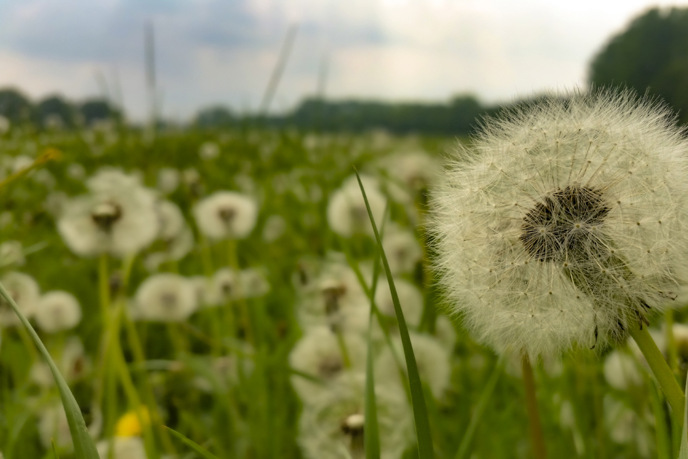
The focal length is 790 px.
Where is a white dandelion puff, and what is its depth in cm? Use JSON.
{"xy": [571, 222], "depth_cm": 12.8}
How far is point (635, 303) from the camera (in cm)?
11.6
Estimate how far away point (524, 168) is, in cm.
13.9
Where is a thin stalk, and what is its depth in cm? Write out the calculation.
Position in the image: (532, 409)
Opposite edges: (523, 352), (540, 458)
Apparent size = √((540 - 523)² + (458 - 352)²) = 107 px
Real size ≈ 2.1 cm
Distance = focal length × real size / apparent size = 790 × 2.1 / 107 = 15.5 cm
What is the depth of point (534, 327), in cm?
12.9
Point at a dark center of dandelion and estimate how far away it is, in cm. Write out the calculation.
Position in the image: (563, 223)
Opposite edges: (527, 249), (602, 196)
Apparent size = √((602 - 527)² + (249 - 196)²) = 92 px
Real size ≈ 1.5 cm
Distance = focal length × real size / apparent size = 790 × 1.5 / 92 = 12.9 cm
